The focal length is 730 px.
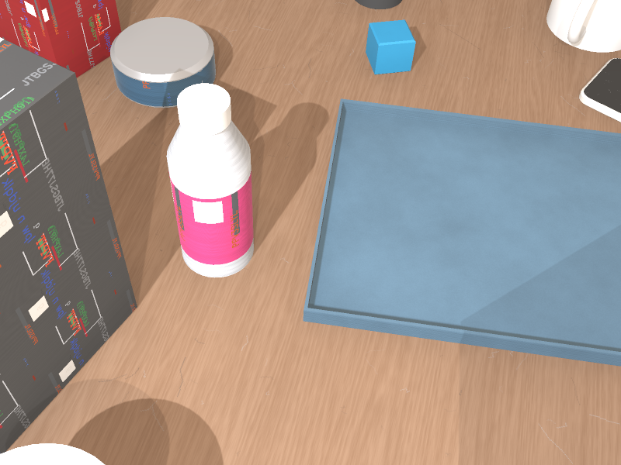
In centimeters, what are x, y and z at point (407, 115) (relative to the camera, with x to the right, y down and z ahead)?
(8.1, -9.7, 60.4)

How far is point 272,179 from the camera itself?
0.562 meters

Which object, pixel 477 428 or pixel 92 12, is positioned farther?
pixel 92 12

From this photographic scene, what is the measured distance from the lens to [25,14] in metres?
0.580

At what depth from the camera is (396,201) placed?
54.9cm

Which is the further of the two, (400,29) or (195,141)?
(400,29)

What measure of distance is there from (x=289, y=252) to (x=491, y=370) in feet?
0.521

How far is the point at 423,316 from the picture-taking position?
0.486 meters

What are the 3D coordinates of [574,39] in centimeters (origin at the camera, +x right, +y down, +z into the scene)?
(23.1, -17.0, 64.2)

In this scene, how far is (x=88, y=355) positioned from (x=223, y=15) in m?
0.374

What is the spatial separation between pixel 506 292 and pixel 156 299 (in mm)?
238

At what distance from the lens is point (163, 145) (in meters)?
0.581

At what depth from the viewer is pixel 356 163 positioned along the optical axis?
0.572m

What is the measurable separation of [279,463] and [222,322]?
4.03 inches

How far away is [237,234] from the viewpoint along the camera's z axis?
1.560 feet

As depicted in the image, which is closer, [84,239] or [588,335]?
[84,239]

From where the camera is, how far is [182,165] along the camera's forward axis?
16.83 inches
